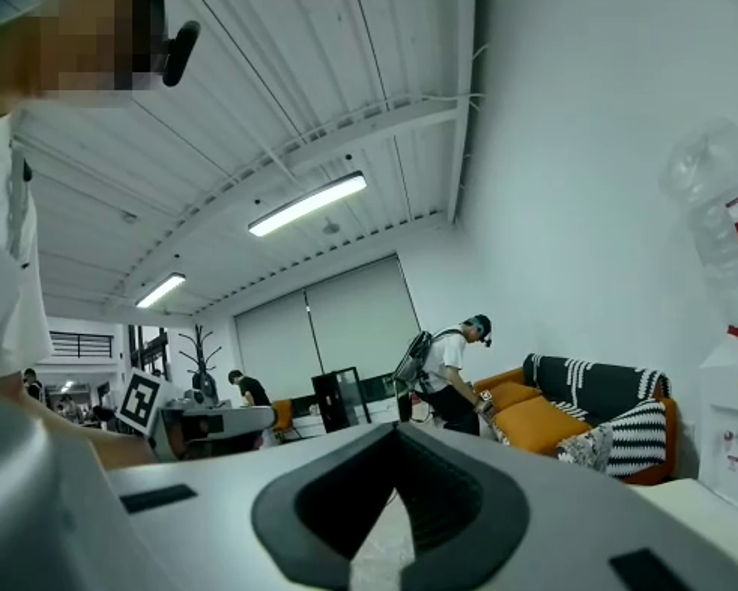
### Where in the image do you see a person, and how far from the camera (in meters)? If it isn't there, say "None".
(450,372), 1.53 m

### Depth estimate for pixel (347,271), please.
3.96 m

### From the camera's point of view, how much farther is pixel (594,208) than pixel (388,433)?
0.66 m

